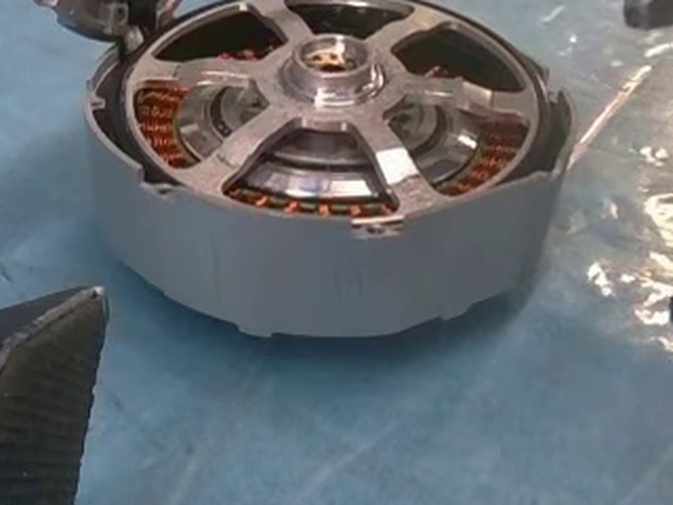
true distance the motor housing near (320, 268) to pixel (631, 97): 152 millimeters
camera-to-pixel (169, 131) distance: 146 millimeters
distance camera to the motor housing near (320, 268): 127 millimeters
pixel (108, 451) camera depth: 129 millimeters
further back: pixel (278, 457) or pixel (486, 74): pixel (486, 74)
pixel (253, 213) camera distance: 122 millimeters
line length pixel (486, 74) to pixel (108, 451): 104 millimeters
